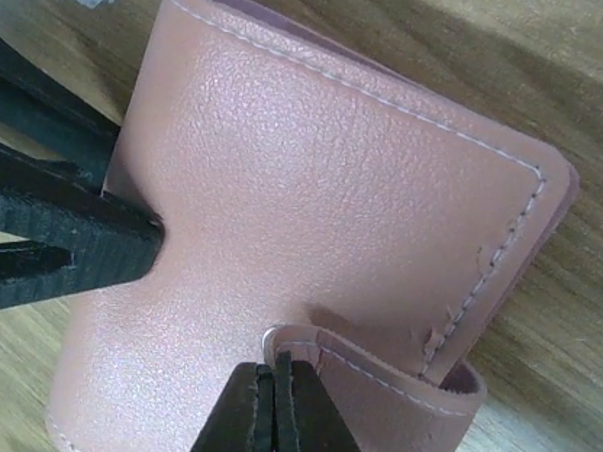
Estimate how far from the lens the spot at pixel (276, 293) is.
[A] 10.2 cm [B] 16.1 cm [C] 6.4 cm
A

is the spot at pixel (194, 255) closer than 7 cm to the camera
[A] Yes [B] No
B

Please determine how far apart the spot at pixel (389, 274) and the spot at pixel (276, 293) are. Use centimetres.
2.1 cm

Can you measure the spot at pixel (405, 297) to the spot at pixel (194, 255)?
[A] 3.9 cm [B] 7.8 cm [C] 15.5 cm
A

